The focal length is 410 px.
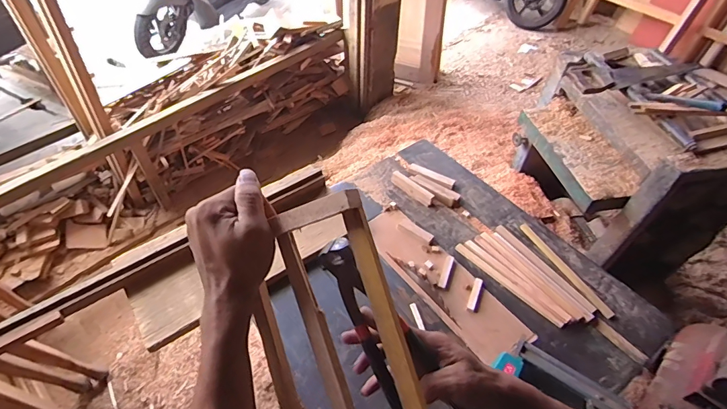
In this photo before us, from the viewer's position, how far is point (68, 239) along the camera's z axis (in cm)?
185.5

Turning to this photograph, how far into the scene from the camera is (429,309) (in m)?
0.91

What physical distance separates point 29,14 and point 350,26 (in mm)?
1442

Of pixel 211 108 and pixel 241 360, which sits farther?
pixel 211 108

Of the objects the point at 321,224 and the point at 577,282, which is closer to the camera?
the point at 577,282

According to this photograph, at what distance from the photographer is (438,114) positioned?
259.8cm

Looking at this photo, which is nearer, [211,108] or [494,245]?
[494,245]

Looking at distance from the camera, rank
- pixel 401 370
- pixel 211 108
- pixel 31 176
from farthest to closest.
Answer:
pixel 211 108
pixel 31 176
pixel 401 370

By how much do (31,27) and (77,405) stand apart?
143.7 cm

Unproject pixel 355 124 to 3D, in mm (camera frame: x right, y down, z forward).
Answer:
(-58, -547, 2806)

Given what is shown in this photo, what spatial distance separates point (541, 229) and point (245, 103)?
5.685 ft

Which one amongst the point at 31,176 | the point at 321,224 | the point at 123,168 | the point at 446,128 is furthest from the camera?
the point at 446,128

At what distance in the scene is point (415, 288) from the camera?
93.6cm

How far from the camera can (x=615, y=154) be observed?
1444 millimetres

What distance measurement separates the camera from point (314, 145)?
2671mm

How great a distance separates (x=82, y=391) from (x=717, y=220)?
2.39 metres

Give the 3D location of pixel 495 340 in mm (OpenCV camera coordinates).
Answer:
(279, 288, 864)

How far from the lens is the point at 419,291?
0.93m

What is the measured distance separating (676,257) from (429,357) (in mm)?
1614

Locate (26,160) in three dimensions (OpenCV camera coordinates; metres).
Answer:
(-1.839, -0.240, 2.228)

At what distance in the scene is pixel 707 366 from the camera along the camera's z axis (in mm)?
1170

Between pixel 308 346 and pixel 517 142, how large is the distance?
1440mm

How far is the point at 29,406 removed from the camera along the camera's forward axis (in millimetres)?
1460
